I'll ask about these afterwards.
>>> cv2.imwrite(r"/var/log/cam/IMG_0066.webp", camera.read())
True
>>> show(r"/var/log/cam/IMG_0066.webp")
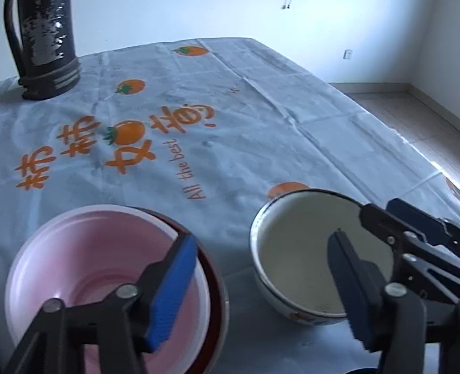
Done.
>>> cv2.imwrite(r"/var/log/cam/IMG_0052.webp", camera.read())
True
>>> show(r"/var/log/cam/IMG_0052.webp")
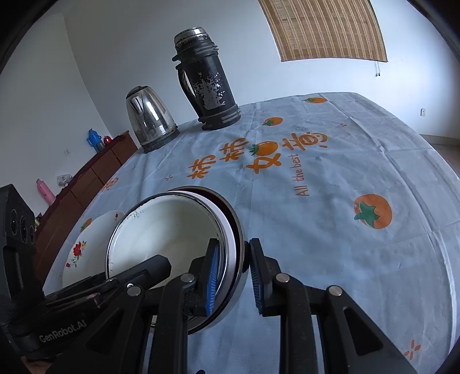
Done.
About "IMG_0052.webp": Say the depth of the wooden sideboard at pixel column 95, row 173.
Somewhere near 161.8 cm.
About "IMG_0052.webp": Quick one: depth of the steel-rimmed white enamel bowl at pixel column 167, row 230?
The depth is 15.4 cm.
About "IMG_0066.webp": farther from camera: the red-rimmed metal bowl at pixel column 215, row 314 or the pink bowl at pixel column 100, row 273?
the pink bowl
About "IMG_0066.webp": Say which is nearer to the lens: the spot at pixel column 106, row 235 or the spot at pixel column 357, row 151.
Pretty sure it's the spot at pixel column 106, row 235.
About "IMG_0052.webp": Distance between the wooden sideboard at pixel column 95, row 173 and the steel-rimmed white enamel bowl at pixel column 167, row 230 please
Roughly 216.0 cm.
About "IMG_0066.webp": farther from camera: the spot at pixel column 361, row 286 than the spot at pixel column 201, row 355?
no
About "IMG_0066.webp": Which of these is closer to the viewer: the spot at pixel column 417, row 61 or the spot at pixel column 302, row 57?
The spot at pixel column 302, row 57 is nearer.
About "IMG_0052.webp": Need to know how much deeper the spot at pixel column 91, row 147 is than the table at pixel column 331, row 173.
167.9 cm.
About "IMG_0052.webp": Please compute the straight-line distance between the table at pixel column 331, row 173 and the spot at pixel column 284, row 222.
Somewhere around 10.8 cm.
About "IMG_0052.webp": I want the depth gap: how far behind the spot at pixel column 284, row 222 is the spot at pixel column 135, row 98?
26.7 cm more distance.
